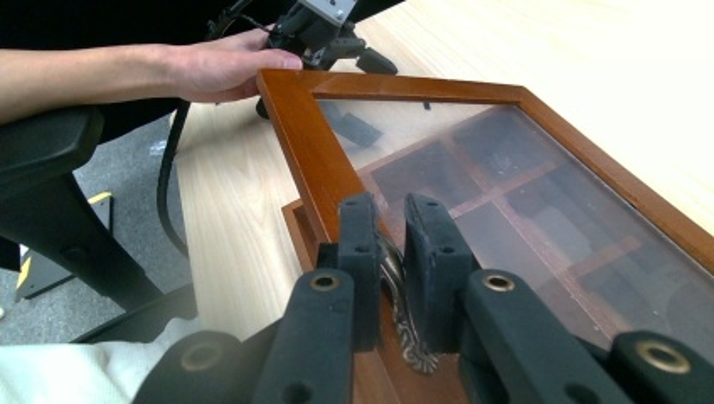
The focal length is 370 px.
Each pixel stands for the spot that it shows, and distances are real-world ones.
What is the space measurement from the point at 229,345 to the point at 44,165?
335 millimetres

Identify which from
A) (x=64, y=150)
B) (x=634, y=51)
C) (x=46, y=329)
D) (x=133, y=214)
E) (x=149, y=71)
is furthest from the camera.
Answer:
(x=133, y=214)

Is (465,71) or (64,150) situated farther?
(465,71)

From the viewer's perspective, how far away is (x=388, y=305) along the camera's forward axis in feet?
0.348

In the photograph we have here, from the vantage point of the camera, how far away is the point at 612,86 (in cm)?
32.8

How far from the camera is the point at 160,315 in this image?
46.0 cm

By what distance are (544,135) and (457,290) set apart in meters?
0.238

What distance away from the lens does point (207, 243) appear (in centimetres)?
33.0

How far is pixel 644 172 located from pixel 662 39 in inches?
6.63

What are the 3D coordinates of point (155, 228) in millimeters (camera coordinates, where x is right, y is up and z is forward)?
(-717, -95, 1303)

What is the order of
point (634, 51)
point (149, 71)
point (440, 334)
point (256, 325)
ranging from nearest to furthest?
point (440, 334) → point (256, 325) → point (149, 71) → point (634, 51)

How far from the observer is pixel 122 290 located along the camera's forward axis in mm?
476

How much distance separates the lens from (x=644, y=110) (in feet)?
1.002

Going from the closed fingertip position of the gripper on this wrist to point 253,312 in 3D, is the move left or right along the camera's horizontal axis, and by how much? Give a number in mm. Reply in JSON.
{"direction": "left", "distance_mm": 88}

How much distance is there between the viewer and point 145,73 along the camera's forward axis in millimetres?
323

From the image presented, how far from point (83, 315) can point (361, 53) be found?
50.18 inches

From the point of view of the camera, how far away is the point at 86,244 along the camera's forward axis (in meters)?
0.411

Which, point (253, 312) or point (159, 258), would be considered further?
point (159, 258)

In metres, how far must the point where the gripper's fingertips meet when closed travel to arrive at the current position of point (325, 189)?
0.055

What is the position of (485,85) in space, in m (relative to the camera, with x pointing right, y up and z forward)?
(0.107, 0.097, 0.303)

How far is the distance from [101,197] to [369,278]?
1704 mm

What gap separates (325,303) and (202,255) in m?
0.292

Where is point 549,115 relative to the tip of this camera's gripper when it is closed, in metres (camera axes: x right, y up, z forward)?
(0.143, 0.074, 0.174)

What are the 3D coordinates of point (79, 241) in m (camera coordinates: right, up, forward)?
(-0.307, -0.045, 0.404)

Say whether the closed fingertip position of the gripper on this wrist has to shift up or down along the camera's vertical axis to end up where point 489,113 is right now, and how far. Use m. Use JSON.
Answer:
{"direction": "up", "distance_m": 0.073}

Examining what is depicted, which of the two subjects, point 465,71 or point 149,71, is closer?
point 149,71

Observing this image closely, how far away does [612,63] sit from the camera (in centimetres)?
34.4
